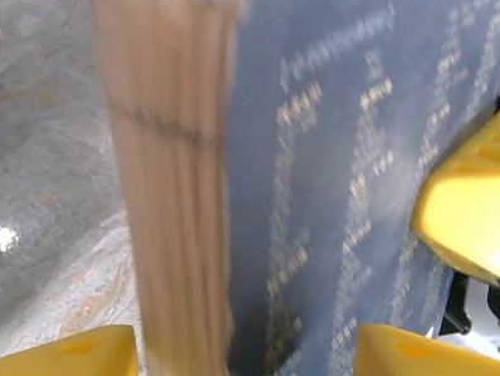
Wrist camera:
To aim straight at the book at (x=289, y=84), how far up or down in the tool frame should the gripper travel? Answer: To line the gripper up with the book at (x=289, y=84) in its own frame, it must move 5 centimeters up.
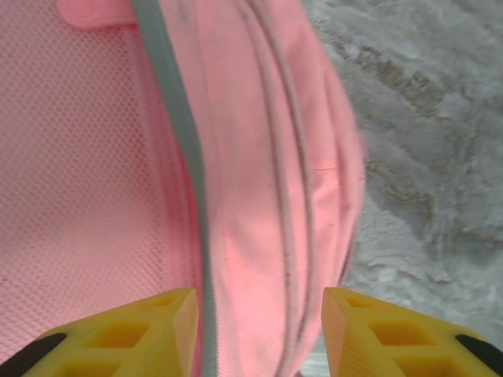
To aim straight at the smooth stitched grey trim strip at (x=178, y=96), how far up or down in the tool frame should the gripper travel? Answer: To line the gripper up with the smooth stitched grey trim strip at (x=178, y=96) in its own frame, it must move 5 centimeters up.
